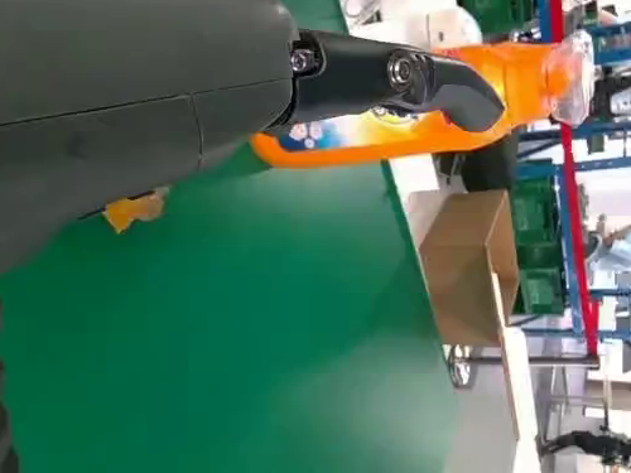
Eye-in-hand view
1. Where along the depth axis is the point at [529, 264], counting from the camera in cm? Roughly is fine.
275
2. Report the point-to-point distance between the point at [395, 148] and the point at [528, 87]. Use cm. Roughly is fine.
11
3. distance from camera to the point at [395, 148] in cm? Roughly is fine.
45
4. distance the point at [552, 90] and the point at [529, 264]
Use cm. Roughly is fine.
254
